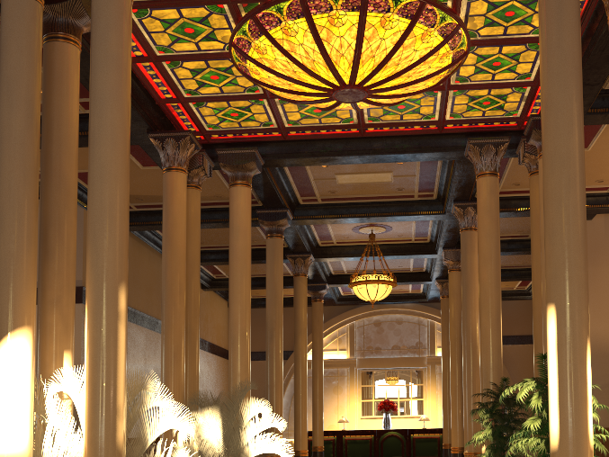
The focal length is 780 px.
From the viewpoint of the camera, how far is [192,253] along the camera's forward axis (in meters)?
12.7

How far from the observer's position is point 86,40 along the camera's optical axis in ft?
32.0

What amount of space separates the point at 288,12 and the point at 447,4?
1.80m

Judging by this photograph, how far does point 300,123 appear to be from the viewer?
499 inches

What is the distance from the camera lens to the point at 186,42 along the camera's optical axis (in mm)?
10219

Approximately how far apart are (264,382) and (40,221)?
21.2 metres

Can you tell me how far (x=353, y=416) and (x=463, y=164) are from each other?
52.1 feet

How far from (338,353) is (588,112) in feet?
58.8

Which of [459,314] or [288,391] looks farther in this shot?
[288,391]

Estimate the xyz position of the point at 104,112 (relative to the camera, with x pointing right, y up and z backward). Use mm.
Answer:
(-1732, 974, -7196)

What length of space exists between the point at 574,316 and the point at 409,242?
1401cm

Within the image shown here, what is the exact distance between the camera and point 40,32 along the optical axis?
7.64 metres

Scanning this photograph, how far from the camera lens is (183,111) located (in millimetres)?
12216

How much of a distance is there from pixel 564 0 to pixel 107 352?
4840mm

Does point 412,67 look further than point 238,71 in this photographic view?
No

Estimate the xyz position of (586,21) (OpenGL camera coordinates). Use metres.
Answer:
(3.27, 2.39, -9.52)

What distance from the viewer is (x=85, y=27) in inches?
341

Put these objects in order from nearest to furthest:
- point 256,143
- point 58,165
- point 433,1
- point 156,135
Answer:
point 58,165, point 433,1, point 156,135, point 256,143

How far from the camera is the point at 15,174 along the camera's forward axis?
716cm

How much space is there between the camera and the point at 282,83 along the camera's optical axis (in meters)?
10.2

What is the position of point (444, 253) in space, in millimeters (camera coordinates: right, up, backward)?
(3520, -614, -19615)

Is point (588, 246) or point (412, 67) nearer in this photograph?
point (412, 67)

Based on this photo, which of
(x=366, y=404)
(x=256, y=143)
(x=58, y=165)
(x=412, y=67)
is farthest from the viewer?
(x=366, y=404)
